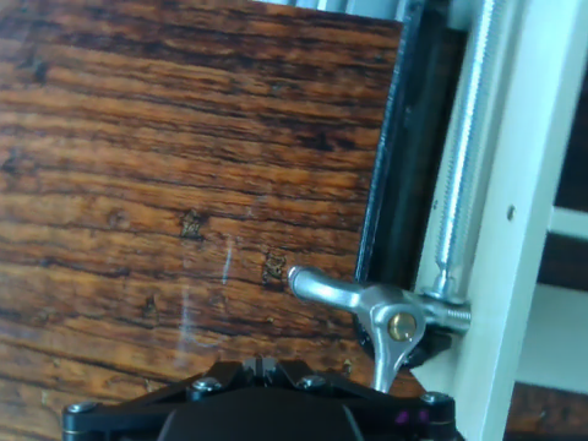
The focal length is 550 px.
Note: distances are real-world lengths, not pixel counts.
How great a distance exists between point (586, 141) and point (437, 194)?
0.134 metres

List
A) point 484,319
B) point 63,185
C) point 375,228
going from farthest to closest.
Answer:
point 63,185, point 375,228, point 484,319

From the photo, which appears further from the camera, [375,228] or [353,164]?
[353,164]

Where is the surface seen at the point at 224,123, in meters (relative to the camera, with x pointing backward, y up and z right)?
(-0.444, 0.079, -0.056)

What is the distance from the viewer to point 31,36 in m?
0.433

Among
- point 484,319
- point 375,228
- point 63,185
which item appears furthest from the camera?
point 63,185

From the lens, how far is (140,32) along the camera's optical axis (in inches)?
17.15

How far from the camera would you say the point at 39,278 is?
0.450 m

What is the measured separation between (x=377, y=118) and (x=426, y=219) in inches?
3.53

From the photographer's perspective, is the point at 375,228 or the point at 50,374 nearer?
the point at 375,228

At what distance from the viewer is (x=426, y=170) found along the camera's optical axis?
0.430 m

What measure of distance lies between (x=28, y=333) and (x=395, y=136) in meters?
0.335

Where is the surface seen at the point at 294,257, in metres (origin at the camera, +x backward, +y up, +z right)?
(-0.454, -0.031, 0.000)

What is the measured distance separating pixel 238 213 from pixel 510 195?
0.712 ft

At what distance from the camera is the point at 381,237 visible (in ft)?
1.356

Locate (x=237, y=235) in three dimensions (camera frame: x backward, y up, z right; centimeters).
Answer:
(-45.2, -1.3, -4.7)

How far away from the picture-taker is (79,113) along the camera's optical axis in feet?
1.441

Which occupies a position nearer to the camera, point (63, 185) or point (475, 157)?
point (475, 157)

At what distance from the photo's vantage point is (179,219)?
449 millimetres

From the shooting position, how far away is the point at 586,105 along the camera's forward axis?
450 millimetres

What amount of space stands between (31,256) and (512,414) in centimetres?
41.8

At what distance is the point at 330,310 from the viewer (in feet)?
1.505

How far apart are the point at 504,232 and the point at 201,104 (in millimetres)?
252
